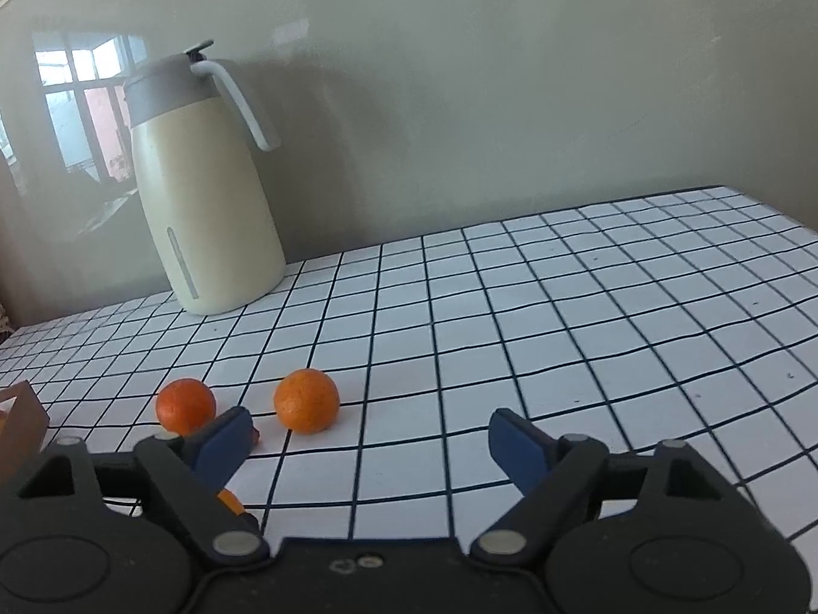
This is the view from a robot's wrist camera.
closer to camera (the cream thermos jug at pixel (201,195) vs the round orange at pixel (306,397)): round orange
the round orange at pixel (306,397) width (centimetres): 3.8
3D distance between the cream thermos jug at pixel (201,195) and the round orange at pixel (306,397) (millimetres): 255
